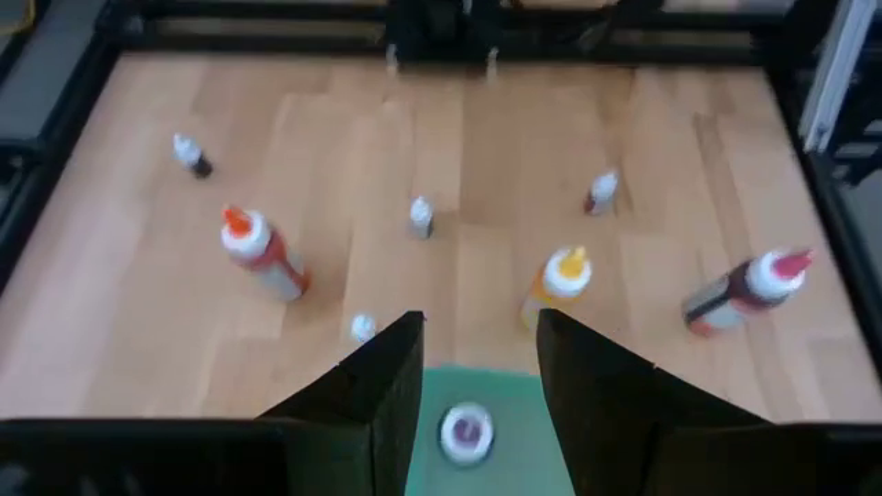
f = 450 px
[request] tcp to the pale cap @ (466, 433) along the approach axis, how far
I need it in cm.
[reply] 14.8 cm
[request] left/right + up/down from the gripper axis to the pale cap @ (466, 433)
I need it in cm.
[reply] 0.4 cm right, 16.5 cm down
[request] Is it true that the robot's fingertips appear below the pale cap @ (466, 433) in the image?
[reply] no
